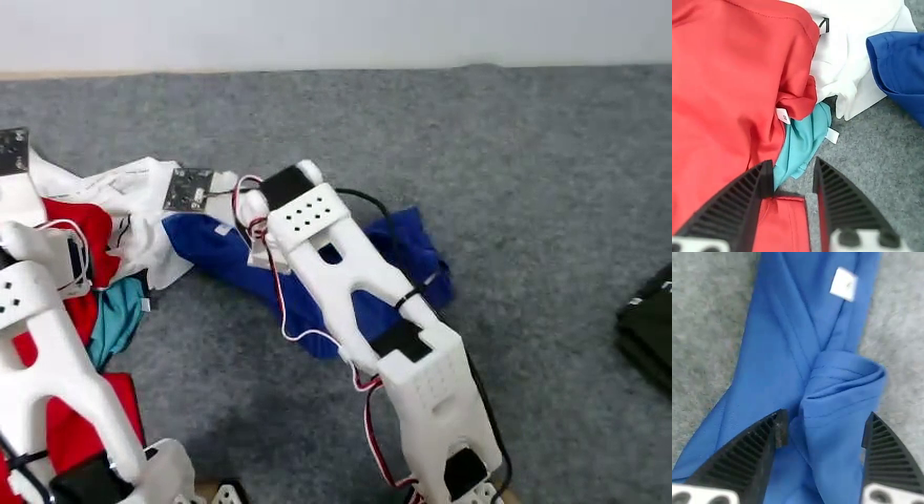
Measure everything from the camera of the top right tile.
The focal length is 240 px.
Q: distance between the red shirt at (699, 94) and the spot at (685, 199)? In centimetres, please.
10.9 centimetres
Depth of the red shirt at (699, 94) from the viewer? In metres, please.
0.174 metres
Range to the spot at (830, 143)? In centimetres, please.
24.5 centimetres
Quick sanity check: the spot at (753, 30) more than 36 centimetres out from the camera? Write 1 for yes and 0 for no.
0
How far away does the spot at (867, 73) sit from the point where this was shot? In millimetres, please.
235 millimetres
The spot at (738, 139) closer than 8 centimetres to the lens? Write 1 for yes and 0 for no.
0
